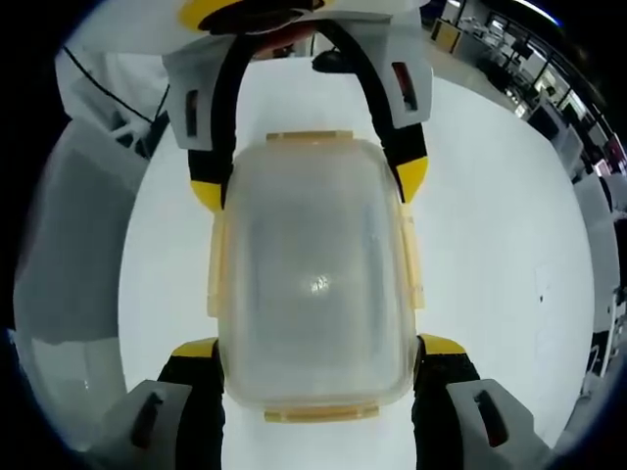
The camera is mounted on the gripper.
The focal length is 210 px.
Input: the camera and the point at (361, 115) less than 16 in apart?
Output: Yes
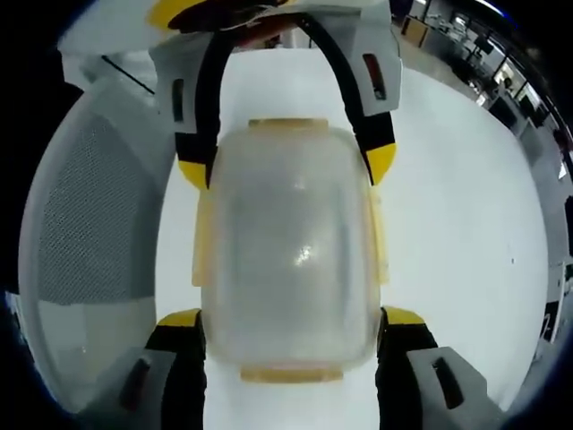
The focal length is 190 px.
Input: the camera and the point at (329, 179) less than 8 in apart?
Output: Yes
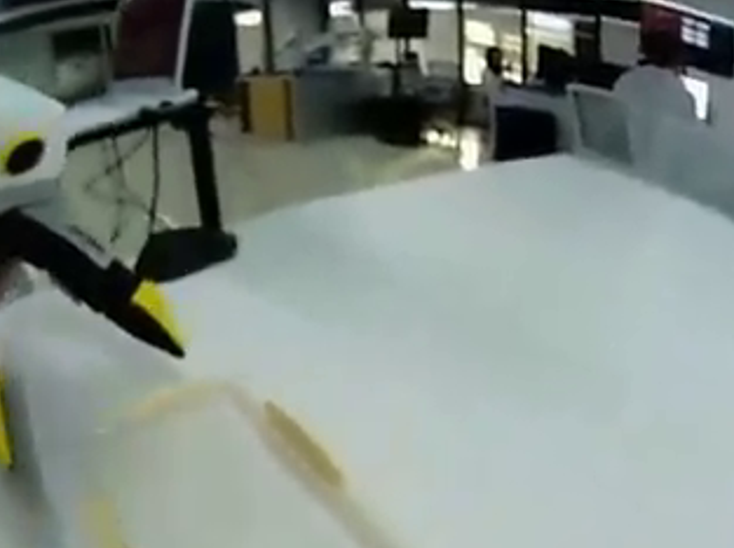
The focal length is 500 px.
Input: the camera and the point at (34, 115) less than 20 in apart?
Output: Yes
